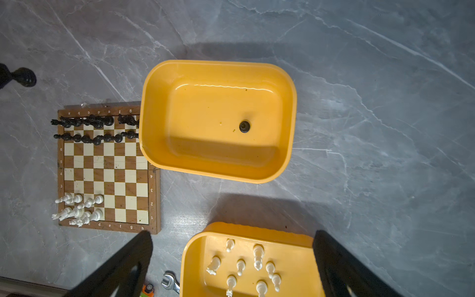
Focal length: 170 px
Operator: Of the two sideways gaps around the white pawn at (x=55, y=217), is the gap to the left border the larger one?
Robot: No.
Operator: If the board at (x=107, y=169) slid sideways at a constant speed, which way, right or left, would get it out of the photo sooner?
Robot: Left.
